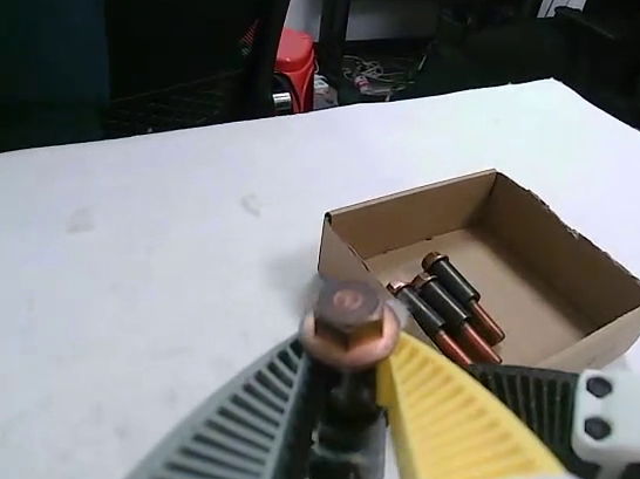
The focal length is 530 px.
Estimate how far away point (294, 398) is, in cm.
9.5
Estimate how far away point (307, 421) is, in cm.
9.6
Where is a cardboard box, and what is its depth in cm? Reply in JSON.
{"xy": [571, 310], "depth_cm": 36.6}
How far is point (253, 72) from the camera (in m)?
0.725
